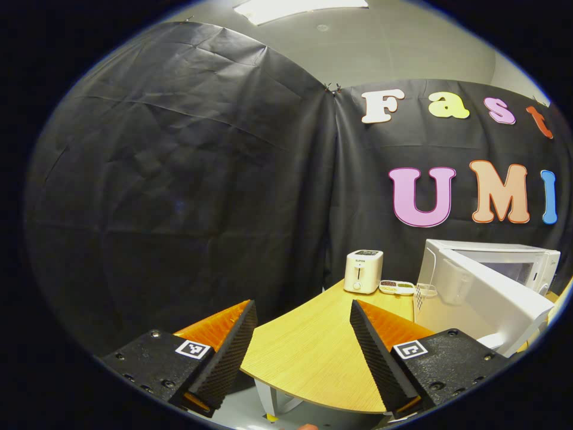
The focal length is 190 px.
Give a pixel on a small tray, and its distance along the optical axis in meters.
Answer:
(397, 288), 0.614 meters

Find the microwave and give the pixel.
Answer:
[510,260]

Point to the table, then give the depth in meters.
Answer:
(310, 352), 0.279 meters

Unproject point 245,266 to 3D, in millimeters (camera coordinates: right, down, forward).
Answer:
(-129, 179, 557)

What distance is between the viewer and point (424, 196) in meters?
0.674

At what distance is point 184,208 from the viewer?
0.430m

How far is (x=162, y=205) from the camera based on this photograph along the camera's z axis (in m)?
0.387

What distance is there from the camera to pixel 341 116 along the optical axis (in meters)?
1.005

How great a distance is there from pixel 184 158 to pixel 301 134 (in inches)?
21.23

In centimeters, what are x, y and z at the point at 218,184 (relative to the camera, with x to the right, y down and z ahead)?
(-18.9, -9.7, 50.2)

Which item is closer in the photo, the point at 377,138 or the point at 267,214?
the point at 267,214

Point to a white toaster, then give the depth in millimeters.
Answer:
(363, 270), 614 millimeters

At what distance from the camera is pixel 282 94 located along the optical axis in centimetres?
68.4

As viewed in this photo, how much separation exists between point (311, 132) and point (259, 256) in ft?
2.240

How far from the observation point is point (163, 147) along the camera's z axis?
0.377 meters

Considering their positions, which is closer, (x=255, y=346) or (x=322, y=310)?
(x=255, y=346)

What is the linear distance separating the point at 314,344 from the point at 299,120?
0.918m

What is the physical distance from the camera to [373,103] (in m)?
0.865

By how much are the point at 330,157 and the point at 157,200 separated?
83.2 centimetres

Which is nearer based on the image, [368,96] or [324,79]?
[368,96]

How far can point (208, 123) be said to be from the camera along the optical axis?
0.461m
